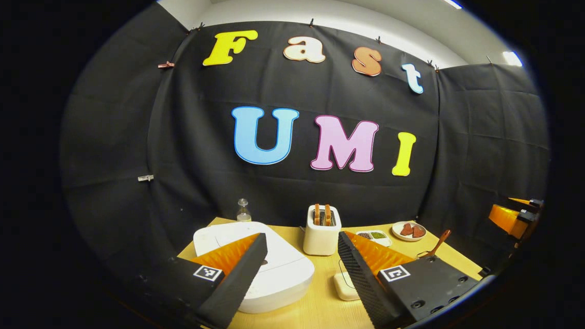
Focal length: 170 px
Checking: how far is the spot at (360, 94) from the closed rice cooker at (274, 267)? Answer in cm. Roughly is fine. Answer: 93 centimetres
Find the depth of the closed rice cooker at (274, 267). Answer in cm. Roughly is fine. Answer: 29 centimetres
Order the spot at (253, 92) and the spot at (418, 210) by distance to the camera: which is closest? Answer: the spot at (253, 92)
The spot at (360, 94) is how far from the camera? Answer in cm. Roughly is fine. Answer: 76 centimetres
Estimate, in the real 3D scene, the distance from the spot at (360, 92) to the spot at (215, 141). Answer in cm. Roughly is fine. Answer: 82 centimetres
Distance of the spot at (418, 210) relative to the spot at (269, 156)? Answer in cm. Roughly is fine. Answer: 107 centimetres
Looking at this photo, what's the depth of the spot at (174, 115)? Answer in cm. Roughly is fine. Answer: 70 centimetres
